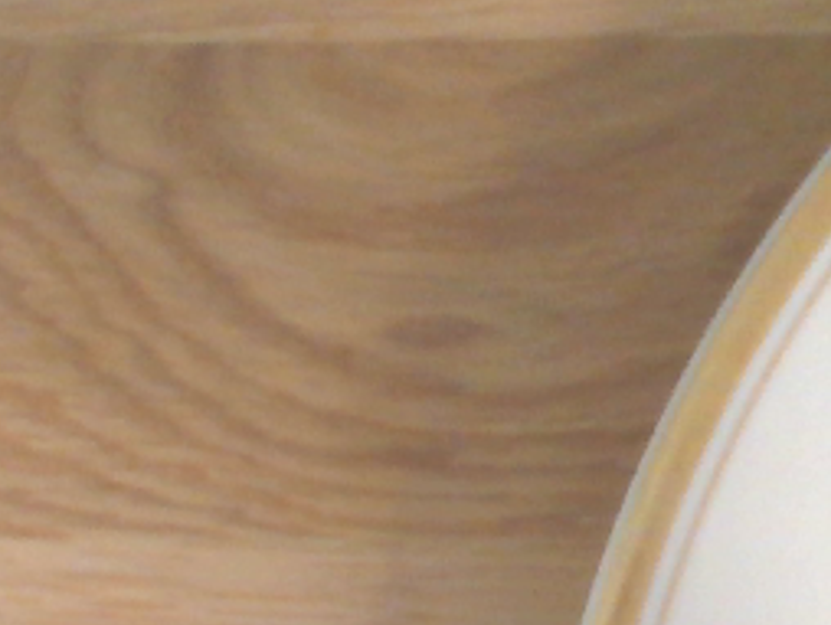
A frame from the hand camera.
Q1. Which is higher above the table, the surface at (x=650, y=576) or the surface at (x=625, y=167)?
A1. surface at (x=650, y=576)

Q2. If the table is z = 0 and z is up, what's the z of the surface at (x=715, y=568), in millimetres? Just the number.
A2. 23

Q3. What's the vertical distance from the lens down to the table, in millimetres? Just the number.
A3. 201

